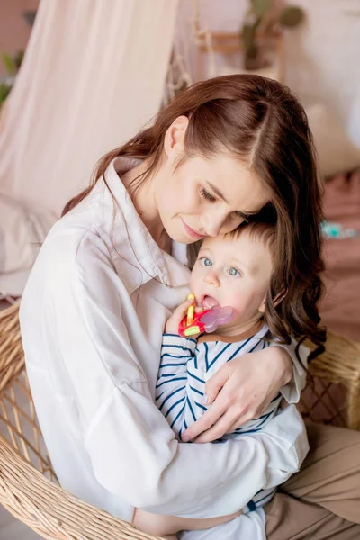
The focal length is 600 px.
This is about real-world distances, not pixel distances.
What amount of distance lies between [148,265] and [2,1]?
273 cm

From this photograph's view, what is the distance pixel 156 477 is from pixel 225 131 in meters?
0.54

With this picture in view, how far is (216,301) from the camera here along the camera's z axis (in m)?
1.06

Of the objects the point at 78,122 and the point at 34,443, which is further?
the point at 78,122

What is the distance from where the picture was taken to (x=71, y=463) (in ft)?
3.54

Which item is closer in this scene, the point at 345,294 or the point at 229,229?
the point at 229,229

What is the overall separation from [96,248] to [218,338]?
28 centimetres

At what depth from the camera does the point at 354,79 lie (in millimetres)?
3379

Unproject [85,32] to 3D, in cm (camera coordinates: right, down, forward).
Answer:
(-30, -76, 192)

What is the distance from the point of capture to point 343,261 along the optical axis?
6.82ft

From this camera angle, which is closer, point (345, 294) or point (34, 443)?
point (34, 443)

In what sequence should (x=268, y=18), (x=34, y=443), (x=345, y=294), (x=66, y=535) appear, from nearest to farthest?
(x=66, y=535) → (x=34, y=443) → (x=345, y=294) → (x=268, y=18)

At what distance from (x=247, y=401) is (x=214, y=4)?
294 cm

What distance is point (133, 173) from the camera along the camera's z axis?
1.11 meters

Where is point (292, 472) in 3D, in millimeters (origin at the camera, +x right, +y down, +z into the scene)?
(201, 360, 1067)

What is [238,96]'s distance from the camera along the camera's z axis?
0.96 meters

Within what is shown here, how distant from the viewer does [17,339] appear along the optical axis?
51.7 inches

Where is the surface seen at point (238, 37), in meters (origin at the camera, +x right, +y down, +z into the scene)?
(0.33, -1.31, 3.38)

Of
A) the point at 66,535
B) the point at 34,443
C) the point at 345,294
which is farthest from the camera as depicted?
the point at 345,294

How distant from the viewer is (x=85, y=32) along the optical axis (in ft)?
6.30

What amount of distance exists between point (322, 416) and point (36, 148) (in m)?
1.28

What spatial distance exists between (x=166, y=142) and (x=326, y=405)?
869 millimetres

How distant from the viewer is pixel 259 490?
1055mm
